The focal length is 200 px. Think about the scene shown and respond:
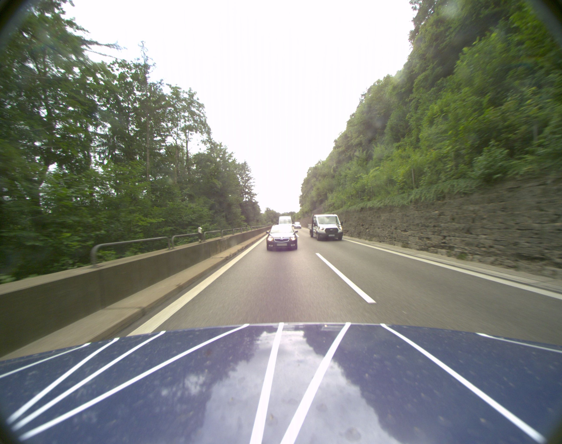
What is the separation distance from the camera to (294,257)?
924cm

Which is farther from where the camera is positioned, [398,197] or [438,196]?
[398,197]

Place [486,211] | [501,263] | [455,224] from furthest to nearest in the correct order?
1. [455,224]
2. [486,211]
3. [501,263]

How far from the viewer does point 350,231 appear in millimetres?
18388

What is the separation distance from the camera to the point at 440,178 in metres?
9.14

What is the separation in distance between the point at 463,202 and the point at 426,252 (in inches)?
93.1

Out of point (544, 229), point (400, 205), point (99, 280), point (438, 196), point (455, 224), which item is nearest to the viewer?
point (99, 280)

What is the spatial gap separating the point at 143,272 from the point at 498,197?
10093mm

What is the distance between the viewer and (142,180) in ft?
55.2

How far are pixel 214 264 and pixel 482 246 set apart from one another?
908 cm

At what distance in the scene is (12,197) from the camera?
7344 millimetres

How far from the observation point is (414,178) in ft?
35.9

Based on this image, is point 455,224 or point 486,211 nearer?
point 486,211

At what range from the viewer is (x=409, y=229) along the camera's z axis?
32.8 feet

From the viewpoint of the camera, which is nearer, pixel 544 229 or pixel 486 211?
pixel 544 229

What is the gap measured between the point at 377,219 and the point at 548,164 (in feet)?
28.8

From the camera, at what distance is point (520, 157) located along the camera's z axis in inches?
238

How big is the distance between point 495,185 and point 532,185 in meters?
0.97

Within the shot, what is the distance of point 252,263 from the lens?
27.3 feet

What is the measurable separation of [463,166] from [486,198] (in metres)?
2.13

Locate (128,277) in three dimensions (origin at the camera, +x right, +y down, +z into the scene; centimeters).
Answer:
(-315, 110, 406)

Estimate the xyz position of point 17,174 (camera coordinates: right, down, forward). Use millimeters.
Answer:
(-8341, -1574, 6220)

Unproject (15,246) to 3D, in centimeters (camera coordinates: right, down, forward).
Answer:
(-1020, 84, 754)
